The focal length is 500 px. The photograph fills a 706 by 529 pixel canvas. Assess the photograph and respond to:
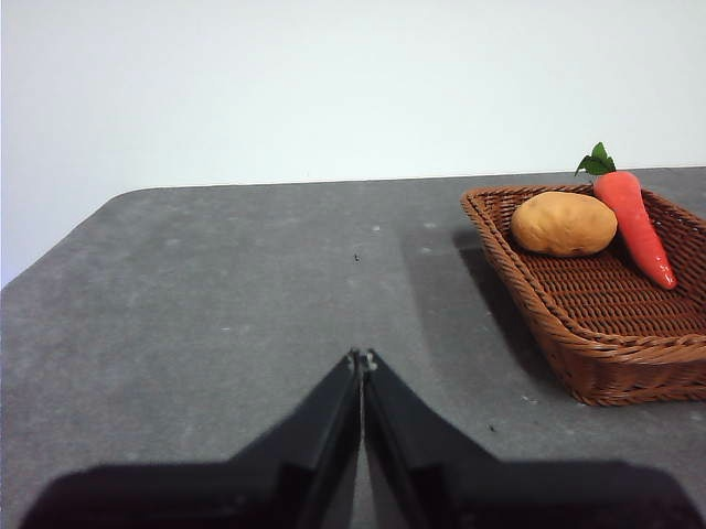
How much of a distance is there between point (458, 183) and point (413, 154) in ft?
0.268

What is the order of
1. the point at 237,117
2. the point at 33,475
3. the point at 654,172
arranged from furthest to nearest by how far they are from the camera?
the point at 654,172 > the point at 237,117 > the point at 33,475

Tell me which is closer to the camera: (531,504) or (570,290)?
(531,504)

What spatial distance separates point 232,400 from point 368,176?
0.503 metres

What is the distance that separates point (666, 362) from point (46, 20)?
77.6 cm

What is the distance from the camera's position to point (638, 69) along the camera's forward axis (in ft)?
2.418

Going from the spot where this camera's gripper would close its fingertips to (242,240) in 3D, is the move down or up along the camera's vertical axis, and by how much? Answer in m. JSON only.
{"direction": "up", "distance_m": 0.055}

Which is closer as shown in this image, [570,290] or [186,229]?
[570,290]

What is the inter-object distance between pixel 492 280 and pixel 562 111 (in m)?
0.412

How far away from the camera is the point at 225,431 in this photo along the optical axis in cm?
30.7

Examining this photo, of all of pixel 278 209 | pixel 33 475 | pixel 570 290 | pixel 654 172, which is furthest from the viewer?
pixel 654 172

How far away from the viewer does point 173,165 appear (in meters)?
0.736

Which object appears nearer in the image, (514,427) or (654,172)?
(514,427)

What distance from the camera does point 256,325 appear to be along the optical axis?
410 millimetres

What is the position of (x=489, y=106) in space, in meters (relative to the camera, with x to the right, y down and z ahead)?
(0.189, -0.235, 0.741)

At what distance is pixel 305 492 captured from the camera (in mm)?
68

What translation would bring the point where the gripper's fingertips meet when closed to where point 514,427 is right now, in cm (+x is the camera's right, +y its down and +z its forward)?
(9.4, 7.3, 17.6)

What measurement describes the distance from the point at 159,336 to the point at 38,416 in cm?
9.9

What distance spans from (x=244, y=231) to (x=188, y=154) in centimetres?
21.8

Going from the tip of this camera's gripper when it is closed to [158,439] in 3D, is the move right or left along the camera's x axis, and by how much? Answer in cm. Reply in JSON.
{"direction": "left", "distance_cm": 12.2}

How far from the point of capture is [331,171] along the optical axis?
761mm

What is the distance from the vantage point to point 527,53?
28.07 inches

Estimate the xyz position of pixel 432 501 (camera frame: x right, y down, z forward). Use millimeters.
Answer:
(9, 29, 61)

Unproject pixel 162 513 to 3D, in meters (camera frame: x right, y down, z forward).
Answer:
(-0.020, 0.025, 0.052)

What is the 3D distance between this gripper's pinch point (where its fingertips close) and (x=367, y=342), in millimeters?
258

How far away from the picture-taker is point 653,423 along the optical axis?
309mm

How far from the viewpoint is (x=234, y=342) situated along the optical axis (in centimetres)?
39.0
